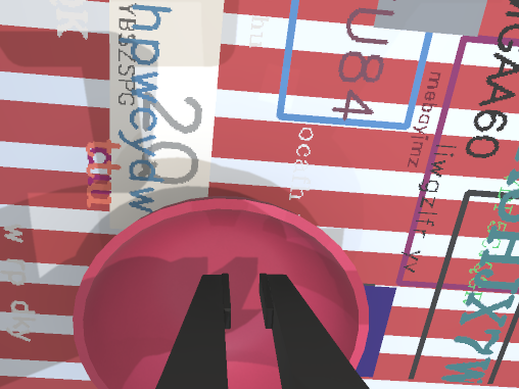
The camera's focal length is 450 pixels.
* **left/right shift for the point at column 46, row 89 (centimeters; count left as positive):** +6
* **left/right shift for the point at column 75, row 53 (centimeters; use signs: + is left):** +5
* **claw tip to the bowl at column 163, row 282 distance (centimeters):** 3
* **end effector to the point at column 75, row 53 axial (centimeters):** 2
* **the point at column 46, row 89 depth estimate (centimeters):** 13
